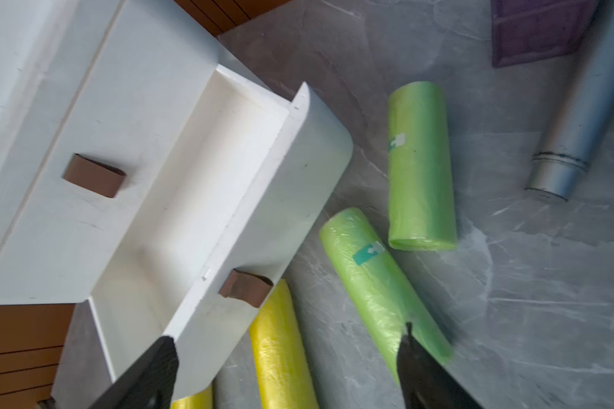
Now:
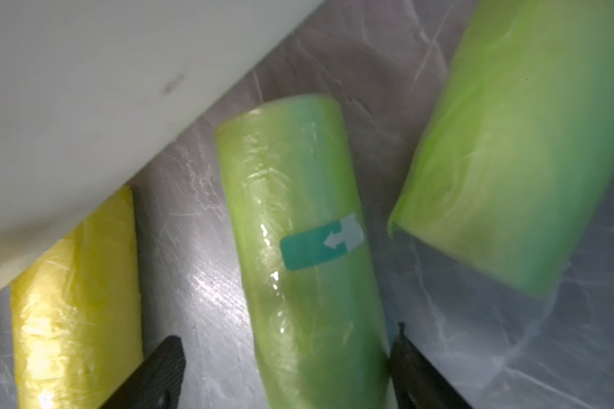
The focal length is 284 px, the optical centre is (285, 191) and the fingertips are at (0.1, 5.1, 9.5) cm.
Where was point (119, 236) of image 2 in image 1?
[287, 302]
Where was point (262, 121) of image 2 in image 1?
[333, 221]
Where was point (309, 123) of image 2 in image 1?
[349, 216]
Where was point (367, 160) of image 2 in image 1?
[379, 225]
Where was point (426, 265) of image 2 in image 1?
[427, 262]
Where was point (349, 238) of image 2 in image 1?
[377, 249]
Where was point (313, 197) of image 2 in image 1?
[359, 238]
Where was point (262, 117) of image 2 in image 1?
[333, 220]
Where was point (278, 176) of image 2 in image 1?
[345, 235]
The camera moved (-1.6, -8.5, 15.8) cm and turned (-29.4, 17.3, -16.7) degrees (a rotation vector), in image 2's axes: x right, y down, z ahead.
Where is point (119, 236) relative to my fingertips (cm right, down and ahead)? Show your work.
Same point in image 1: (287, 302)
Lens distortion: small, but non-square pixels can throw off triangulation
Estimated depth ≈ 14.0 cm
Right of the camera = (x − centre x) × depth / focal length = (119 − 285) × 14.0 / 284 = -8.2 cm
Down from the camera = (y − centre y) × depth / focal length = (236 − 191) × 14.0 / 284 = 2.2 cm
From the fingertips = (right, down, depth) − fingertips = (-8.2, 2.2, 14.0) − (0.1, 5.1, 9.5) = (-8.3, -2.9, 4.5) cm
Between the fingers? no
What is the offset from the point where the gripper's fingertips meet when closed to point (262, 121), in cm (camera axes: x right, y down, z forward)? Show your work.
Same point in image 1: (333, 221)
Lens distortion: small, but non-square pixels can throw off triangulation
Estimated depth ≈ 8.8 cm
Right of the camera ≈ -0.7 cm
Down from the camera ≈ -2.0 cm
From the fingertips = (right, down, depth) − fingertips = (-0.7, -2.0, 8.8) − (0.1, 5.1, 9.5) = (-0.8, -7.1, -0.7) cm
Between the fingers? no
